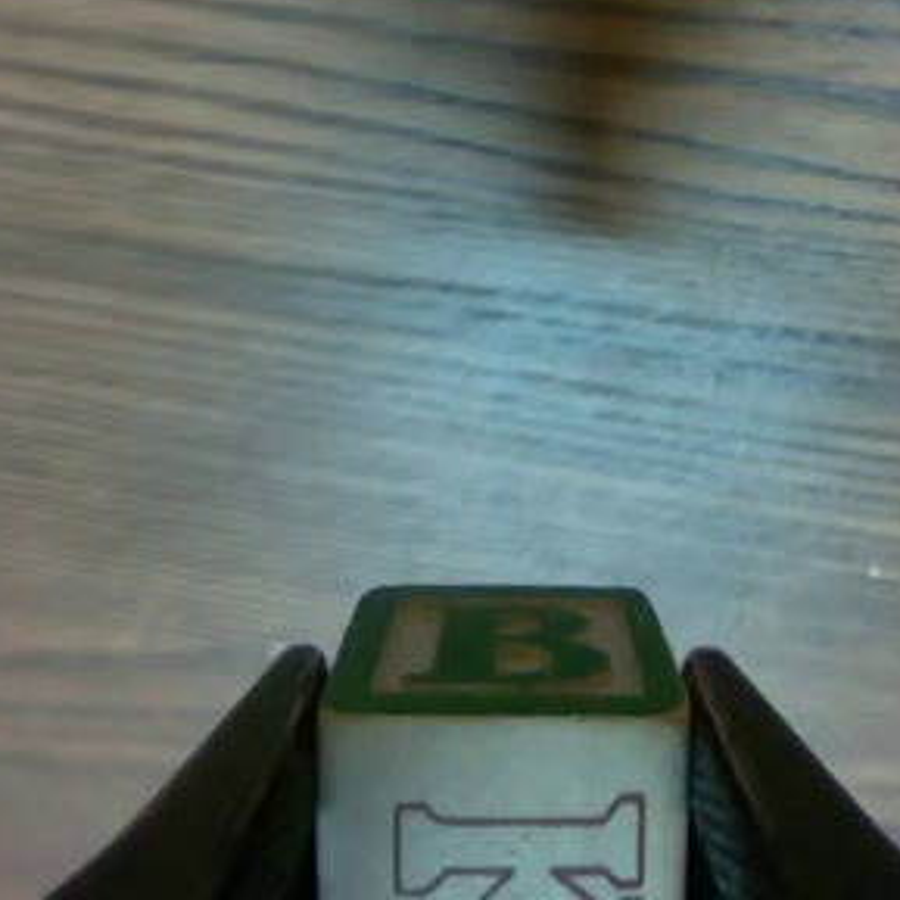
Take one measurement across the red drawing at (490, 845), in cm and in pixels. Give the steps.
Actual size ≈ 1.9 cm
Endpoints: (393, 845), (643, 845)
Size in pixels = 643 − 393 = 250 px
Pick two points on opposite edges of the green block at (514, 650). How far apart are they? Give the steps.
Actual size ≈ 2.9 cm
Endpoints: (341, 650), (671, 650)
Size in pixels = 671 − 341 = 330 px
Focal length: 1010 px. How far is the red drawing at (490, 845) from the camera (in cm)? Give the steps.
Depth = focal length × actual size / size in pixels = 1010 × 1.9 / 250 = 7.7 cm
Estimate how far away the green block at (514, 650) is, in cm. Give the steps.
Depth = focal length × actual size / size in pixels = 1010 × 2.9 / 330 = 8.9 cm
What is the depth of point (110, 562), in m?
0.188
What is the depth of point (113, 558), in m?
0.188
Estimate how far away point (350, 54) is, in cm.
12.7
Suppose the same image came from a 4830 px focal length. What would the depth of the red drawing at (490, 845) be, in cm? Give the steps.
Depth = focal length × actual size / size in pixels = 4830 × 1.9 / 250 = 36.7 cm
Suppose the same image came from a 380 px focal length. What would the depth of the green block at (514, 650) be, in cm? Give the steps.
Depth = focal length × actual size / size in pixels = 380 × 2.9 / 330 = 3.3 cm
